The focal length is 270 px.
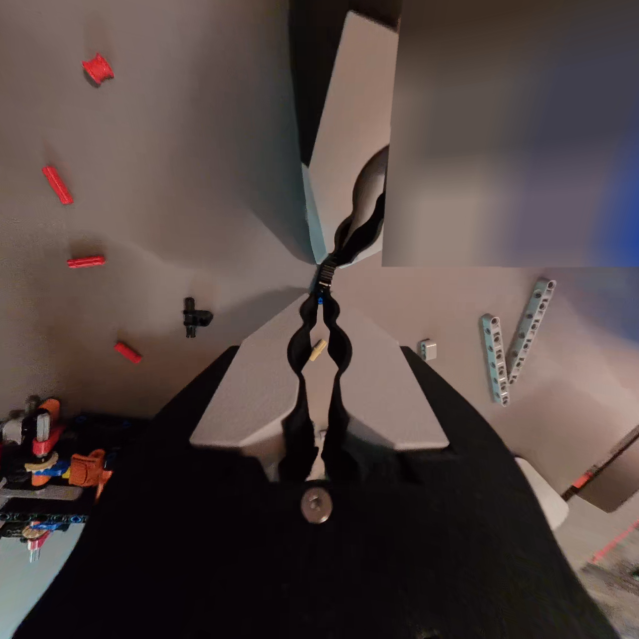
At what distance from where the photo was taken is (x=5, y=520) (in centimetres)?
14.4

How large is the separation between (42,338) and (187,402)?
0.139m

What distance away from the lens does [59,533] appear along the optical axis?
194 millimetres

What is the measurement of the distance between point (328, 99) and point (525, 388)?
265 mm

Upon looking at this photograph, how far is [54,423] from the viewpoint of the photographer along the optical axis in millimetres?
158

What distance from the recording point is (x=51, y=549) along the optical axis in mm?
198

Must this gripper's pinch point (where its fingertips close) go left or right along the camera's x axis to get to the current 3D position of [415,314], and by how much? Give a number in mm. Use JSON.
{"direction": "right", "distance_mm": 67}

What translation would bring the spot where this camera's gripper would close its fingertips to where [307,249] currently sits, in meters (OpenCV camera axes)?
(-0.008, -0.026, 0.006)

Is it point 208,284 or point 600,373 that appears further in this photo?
point 600,373

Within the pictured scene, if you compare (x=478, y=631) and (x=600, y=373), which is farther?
(x=600, y=373)

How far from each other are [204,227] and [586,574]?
3790 mm

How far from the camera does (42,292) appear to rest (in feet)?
0.460

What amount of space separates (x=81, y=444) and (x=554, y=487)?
0.437 meters

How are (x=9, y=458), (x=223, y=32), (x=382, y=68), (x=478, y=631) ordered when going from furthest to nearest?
1. (x=9, y=458)
2. (x=223, y=32)
3. (x=382, y=68)
4. (x=478, y=631)

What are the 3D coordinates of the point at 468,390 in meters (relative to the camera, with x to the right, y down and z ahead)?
(0.123, 0.059, 0.222)

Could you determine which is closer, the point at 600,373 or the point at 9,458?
the point at 9,458

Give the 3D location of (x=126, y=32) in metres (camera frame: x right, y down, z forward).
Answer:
(-0.081, -0.120, 0.112)

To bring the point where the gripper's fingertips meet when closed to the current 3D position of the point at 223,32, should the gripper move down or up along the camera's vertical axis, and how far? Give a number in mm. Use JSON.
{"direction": "up", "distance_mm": 112}

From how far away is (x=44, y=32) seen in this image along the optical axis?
0.354 ft

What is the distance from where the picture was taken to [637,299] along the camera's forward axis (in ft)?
0.722

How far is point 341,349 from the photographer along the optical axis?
0.329 ft

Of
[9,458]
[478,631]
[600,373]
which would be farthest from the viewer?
[600,373]

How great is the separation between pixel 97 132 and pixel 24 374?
0.451ft

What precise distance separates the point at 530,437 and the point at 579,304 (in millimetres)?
134

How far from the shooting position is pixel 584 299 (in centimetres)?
21.0

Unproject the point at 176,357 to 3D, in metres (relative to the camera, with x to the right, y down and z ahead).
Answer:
(-0.089, 0.023, 0.166)

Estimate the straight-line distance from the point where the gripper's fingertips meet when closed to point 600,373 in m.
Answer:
0.278
